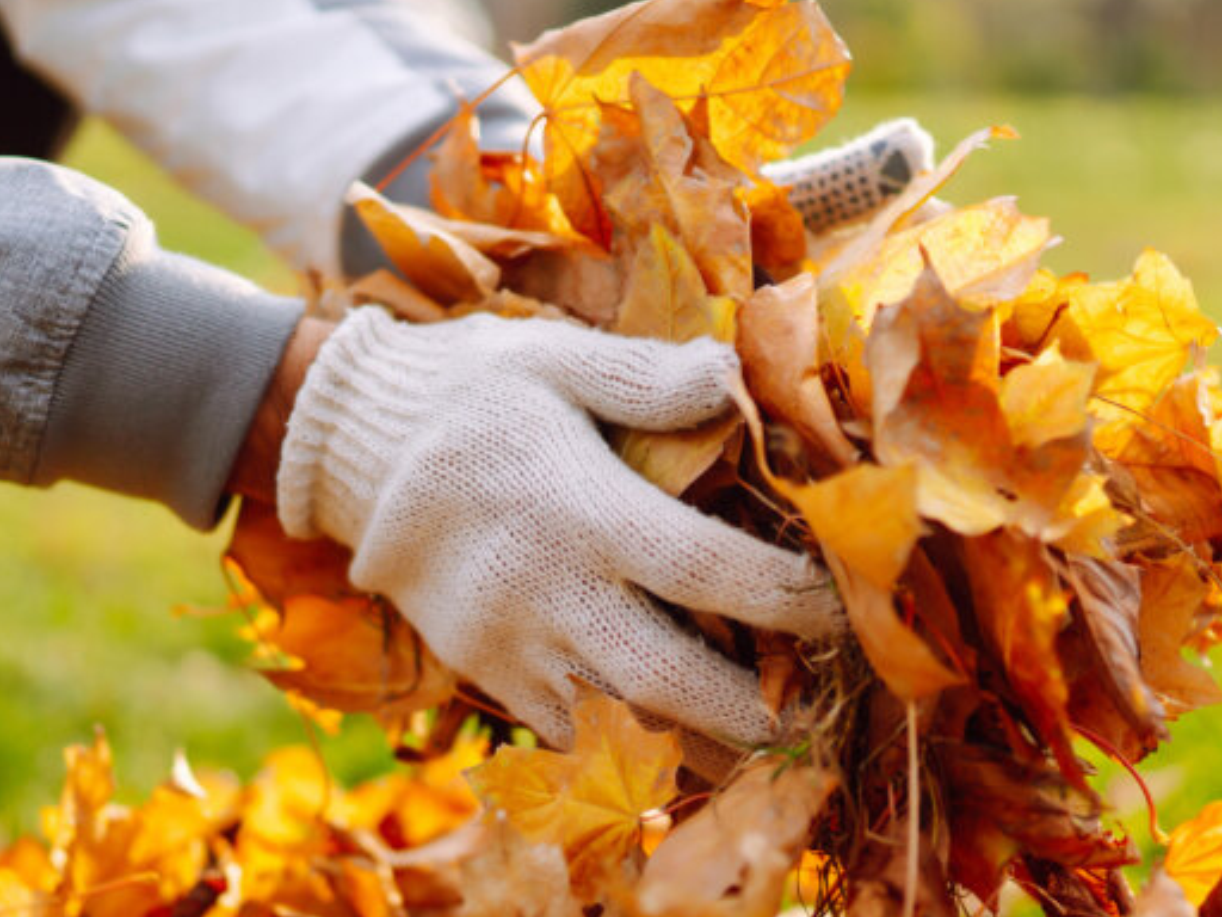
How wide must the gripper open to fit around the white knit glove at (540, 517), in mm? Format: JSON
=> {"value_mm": 126}
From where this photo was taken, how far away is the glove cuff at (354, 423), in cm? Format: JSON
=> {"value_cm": 81}
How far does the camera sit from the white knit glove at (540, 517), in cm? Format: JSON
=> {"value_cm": 77}
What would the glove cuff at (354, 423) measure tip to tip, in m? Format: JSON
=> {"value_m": 0.08}
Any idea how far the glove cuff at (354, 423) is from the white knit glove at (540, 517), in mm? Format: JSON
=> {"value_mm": 82}
